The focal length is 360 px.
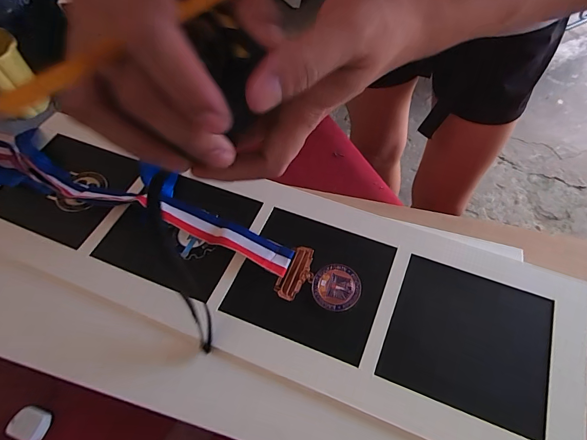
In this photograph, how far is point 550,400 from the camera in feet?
0.774

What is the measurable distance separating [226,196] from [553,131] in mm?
1340

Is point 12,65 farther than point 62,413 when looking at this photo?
Yes

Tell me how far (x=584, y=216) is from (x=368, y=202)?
1.100 m

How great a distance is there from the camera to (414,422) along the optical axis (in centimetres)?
25.0

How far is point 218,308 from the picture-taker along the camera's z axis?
11.80 inches

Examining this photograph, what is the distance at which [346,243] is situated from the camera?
1.163 ft

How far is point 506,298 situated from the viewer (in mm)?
278

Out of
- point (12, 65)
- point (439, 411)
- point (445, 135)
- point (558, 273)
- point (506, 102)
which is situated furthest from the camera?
point (12, 65)

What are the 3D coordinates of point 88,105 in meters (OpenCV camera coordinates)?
(-0.081, -0.047, 0.155)

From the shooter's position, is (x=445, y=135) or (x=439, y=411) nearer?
(x=439, y=411)

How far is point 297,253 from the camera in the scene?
12.34 inches

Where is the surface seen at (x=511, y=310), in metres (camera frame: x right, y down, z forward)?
(0.176, 0.072, 0.274)

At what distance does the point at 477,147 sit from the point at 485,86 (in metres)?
0.090

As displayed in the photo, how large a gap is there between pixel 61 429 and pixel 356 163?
1.038ft

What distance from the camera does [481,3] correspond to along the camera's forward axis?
0.644 feet

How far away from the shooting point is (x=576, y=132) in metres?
1.180

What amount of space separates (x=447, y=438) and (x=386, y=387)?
51 millimetres

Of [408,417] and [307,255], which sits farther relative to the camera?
[307,255]

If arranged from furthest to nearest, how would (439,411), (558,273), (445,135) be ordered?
(445,135), (558,273), (439,411)

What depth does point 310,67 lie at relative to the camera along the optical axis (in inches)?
6.28

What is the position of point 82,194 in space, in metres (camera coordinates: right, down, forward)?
(-0.193, -0.025, 0.360)

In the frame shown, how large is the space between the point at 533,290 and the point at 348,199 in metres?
0.176
